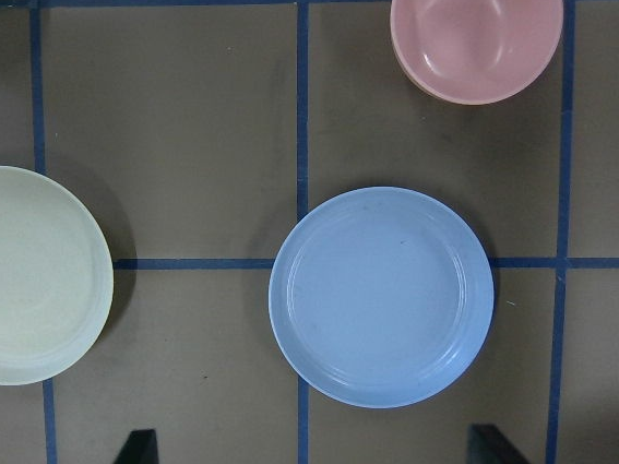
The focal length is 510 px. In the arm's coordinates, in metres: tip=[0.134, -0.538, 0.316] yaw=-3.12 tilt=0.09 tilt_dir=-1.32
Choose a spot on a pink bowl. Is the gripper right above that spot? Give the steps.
Pink bowl: at (472, 48)
Where the gripper would land: (293, 308)
Error right in the picture ~ 0.166 m
Error up in the picture ~ 0.232 m
Picture right, in the arm's axes = (cos(yaw), sin(yaw)) = (cos(-3.12), sin(-3.12)) = (-1.000, -0.022)
Picture up, in the arm's axes = (-sin(yaw), cos(yaw)) = (0.022, -1.000)
Move = error right * picture right + error up * picture up = 0.166 * (-1.000, -0.022) + 0.232 * (0.022, -1.000) = (-0.161, -0.236) m
Goal = tip + move = (0.134, -0.538) + (-0.161, -0.236) = (-0.027, -0.774) m
Length of the move = sqrt((-0.161)**2 + (-0.236)**2) = 0.286 m
Lined up (within 0.02 m)? 0.286 >= 0.02, so no
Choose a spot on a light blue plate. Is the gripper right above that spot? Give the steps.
Light blue plate: at (382, 280)
Where the gripper would land: (293, 308)
Error right in the picture ~ 0.085 m
Error up in the picture ~ 0.024 m
Picture right, in the arm's axes = (cos(yaw), sin(yaw)) = (cos(-3.12), sin(-3.12)) = (-1.000, -0.022)
Picture up, in the arm's axes = (-sin(yaw), cos(yaw)) = (0.022, -1.000)
Move = error right * picture right + error up * picture up = 0.085 * (-1.000, -0.022) + 0.024 * (0.022, -1.000) = (-0.084, -0.026) m
Goal = tip + move = (0.134, -0.538) + (-0.084, -0.026) = (0.050, -0.564) m
Length of the move = sqrt((-0.084)**2 + (-0.026)**2) = 0.088 m
Lined up (within 0.02 m)? 0.088 >= 0.02, so no
